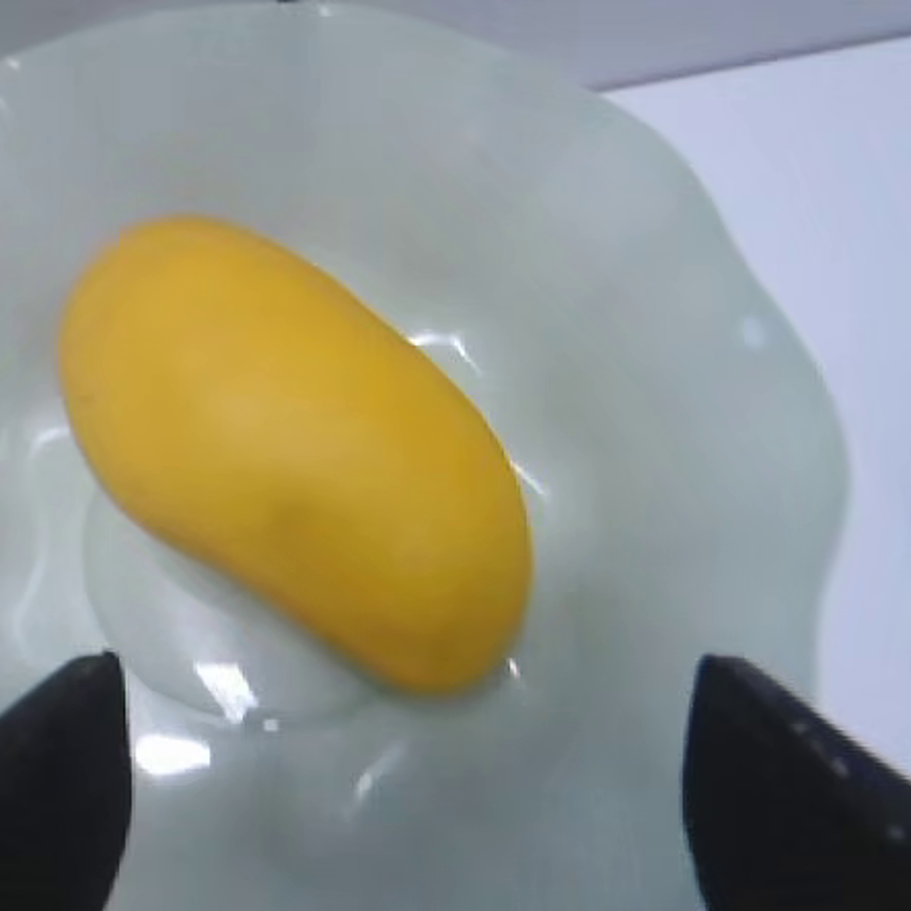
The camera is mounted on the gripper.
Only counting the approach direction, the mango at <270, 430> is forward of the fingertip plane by 7cm.
